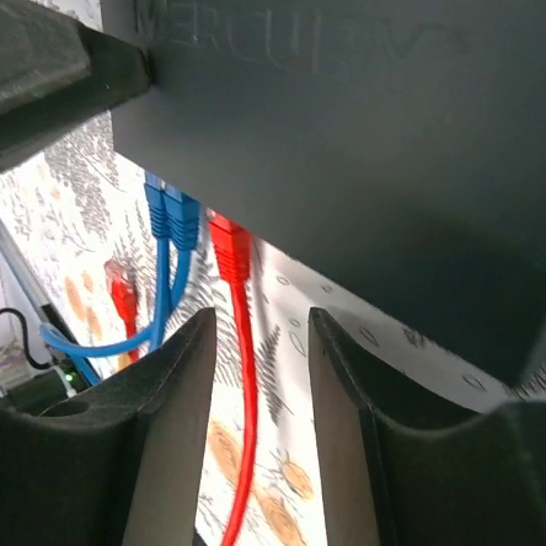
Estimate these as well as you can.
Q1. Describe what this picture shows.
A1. A gripper's two dark fingers point toward red and blue network cables plugged in under the edge of a black device, over a white cloth patterned with leaves.

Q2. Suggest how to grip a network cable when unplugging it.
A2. By the plug, pressing its latch

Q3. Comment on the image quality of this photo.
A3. The scene is bright enough to make out clearly, though the picture is somewhat soft.

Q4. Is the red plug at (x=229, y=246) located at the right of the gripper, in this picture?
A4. No

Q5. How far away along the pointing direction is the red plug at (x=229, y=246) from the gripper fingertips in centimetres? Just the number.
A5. 2.5

